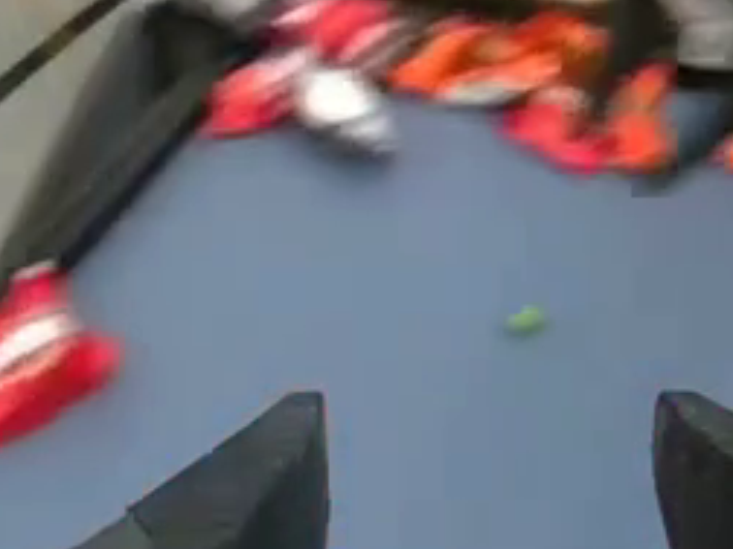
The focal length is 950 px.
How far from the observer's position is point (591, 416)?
0.410m

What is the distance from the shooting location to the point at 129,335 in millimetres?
444

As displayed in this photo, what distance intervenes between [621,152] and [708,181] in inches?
2.12

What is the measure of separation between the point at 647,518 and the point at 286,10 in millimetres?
427

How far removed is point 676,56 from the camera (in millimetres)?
627

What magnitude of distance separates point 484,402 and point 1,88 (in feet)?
7.047

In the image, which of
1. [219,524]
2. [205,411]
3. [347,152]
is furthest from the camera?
[347,152]

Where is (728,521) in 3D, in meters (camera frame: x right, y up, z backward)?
(0.033, -0.023, -0.084)

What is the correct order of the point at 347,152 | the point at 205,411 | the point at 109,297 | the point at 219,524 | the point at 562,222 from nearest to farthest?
1. the point at 219,524
2. the point at 205,411
3. the point at 109,297
4. the point at 562,222
5. the point at 347,152

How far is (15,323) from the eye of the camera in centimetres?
40.1

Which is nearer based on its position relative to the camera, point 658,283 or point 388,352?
point 388,352

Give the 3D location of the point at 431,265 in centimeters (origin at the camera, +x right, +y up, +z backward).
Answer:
(3.4, 0.4, -48.6)

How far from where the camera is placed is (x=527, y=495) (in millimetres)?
379

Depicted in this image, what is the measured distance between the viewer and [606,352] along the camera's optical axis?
0.440 metres

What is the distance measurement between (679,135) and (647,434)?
0.253m

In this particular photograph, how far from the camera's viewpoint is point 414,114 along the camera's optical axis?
23.48 inches

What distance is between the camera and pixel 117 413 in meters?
0.408

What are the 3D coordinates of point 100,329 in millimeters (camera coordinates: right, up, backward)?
(-124, -26, -447)

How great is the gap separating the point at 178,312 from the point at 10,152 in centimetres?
179.1

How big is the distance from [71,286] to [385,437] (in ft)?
0.590

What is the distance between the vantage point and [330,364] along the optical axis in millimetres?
433

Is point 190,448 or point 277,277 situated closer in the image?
point 190,448

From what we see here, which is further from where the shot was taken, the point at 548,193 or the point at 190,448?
the point at 548,193
